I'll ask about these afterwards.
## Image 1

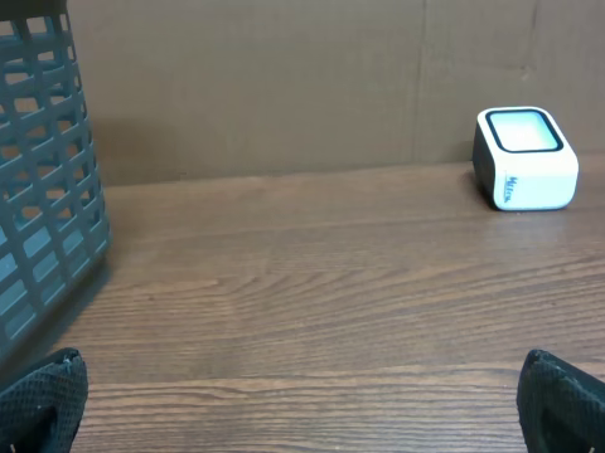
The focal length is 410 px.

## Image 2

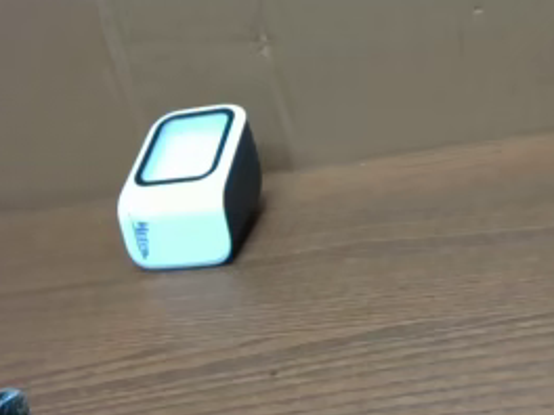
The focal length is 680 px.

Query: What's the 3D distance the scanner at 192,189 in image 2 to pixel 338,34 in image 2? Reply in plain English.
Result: The direct distance between the scanner at 192,189 in image 2 and pixel 338,34 in image 2 works out to 8 inches.
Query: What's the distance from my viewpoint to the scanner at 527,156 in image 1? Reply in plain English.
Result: The distance between the lens and the scanner at 527,156 in image 1 is 18 inches.
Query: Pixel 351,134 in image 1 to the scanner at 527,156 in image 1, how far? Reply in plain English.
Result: The vector from pixel 351,134 in image 1 to the scanner at 527,156 in image 1 has a length of 9 inches.
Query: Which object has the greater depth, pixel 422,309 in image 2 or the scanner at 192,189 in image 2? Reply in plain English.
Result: For pixel 422,309 in image 2 versus the scanner at 192,189 in image 2, the deeper object is the scanner at 192,189 in image 2.
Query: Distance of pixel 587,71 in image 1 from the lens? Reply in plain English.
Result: From where the picture was taken, pixel 587,71 in image 1 is about 22 inches away.
